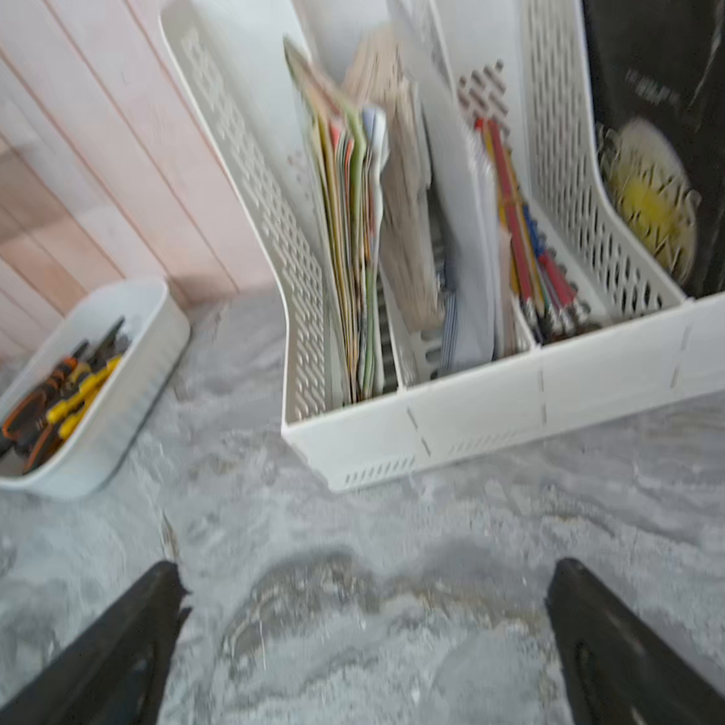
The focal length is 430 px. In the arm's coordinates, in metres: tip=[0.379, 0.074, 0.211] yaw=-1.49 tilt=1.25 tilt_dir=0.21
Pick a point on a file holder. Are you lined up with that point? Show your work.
File holder: at (478, 422)
Where the gripper would land if lowered straight down: (510, 703)
Error right in the picture ~ 0.015 m (measured in the arm's xy plane; from this camera angle, the point appears left of the landing spot)
Error up in the picture ~ 0.130 m
Picture right, in the arm's axes = (cos(yaw), sin(yaw)) = (cos(-1.49), sin(-1.49)) = (0.081, -0.997)
Picture up, in the arm's axes = (-sin(yaw), cos(yaw)) = (0.997, 0.081)
Move = error right * picture right + error up * picture up = 0.015 * (0.081, -0.997) + 0.130 * (0.997, 0.081) = (0.131, -0.004) m
New position = tip + move = (0.379, 0.074) + (0.131, -0.004) = (0.510, 0.070) m
Length of the move = sqrt(0.131**2 + (-0.004)**2) = 0.131 m
Lined up (within 0.02 m)? 0.131 >= 0.02, so no
